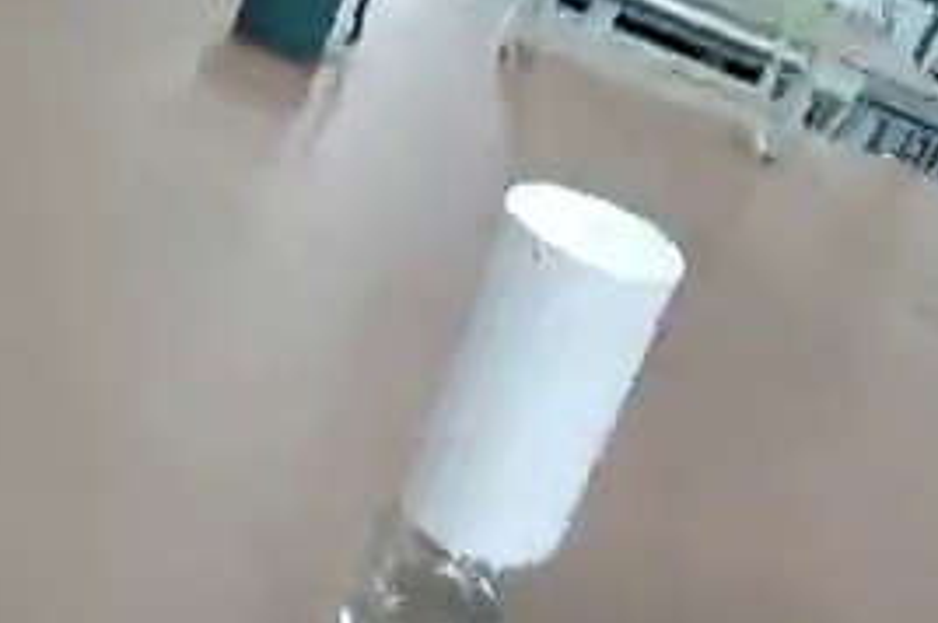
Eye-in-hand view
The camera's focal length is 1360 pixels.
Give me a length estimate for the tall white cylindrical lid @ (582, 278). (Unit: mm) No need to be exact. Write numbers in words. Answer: One hundred twenty-one millimetres
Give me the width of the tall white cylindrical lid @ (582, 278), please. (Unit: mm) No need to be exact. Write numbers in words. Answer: Fifty-three millimetres
